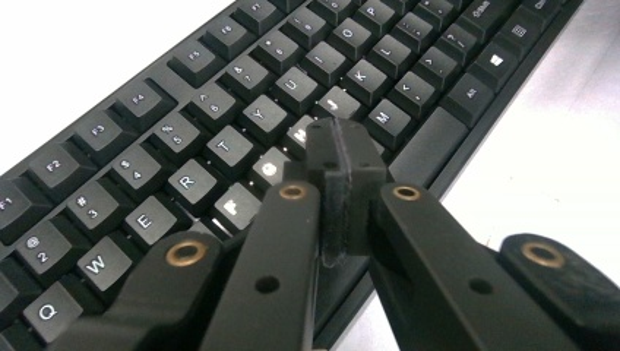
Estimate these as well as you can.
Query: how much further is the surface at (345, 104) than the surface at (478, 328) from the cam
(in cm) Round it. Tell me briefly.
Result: 9 cm more distance.
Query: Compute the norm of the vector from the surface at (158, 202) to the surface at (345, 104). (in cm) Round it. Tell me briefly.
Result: About 8 cm apart.
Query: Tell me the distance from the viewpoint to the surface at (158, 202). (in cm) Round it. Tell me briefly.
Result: Somewhere near 11 cm.
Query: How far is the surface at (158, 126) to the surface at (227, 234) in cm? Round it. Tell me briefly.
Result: It comes to 5 cm.
